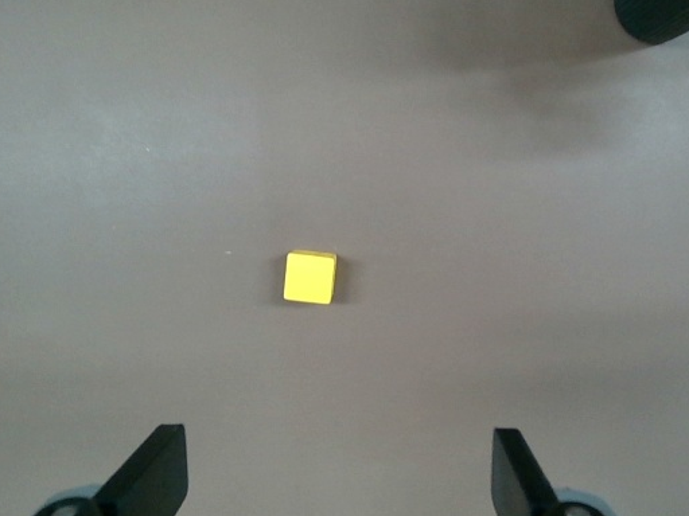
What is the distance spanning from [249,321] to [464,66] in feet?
1.233

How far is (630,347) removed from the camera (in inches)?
23.15

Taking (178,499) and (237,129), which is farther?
(237,129)

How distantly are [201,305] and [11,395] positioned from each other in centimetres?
24.7

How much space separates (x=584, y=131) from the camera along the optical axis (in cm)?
56.7

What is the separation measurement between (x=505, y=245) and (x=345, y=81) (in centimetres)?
25.7

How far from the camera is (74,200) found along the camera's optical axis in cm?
60.0

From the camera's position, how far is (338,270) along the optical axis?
0.594 meters

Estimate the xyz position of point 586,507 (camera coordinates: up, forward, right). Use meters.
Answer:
(-0.052, 0.105, 0.050)

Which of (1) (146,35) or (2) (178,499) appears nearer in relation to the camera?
(2) (178,499)

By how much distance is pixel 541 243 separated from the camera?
0.581 metres

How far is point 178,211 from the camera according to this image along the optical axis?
0.596 meters

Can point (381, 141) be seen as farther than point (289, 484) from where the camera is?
No

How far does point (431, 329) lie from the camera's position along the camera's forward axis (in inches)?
23.48

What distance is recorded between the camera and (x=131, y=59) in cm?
58.2

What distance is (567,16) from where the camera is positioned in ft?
1.823

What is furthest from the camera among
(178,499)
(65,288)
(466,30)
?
(65,288)

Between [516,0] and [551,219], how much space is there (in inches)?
9.69

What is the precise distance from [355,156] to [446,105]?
115 millimetres

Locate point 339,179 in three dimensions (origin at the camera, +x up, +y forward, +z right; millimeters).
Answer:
(88, 584, -5)

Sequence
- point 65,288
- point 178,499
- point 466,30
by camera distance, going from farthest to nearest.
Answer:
point 65,288 > point 466,30 > point 178,499

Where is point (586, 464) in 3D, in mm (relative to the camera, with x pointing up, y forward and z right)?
(-248, 605, 289)

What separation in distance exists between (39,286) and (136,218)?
0.452ft
